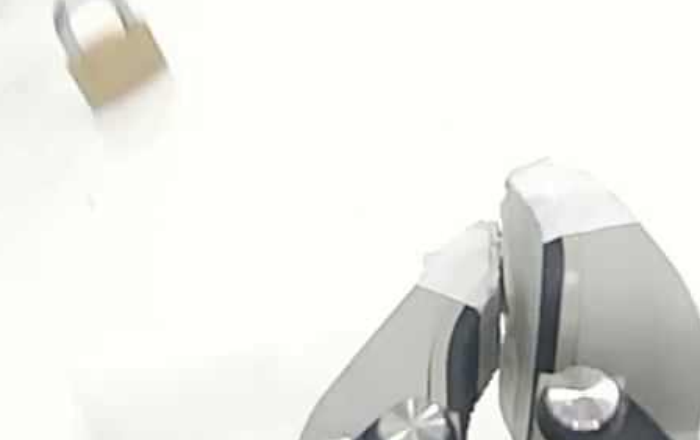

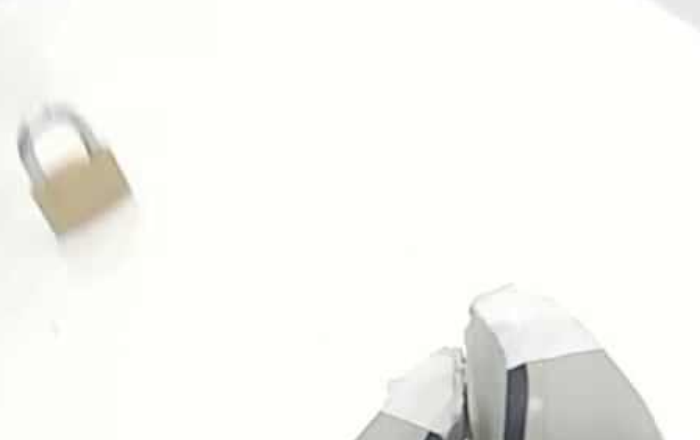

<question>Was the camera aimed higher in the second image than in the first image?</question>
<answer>yes</answer>
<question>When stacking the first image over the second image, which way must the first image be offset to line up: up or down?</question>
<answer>down</answer>
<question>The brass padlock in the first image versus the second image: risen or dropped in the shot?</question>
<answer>risen</answer>
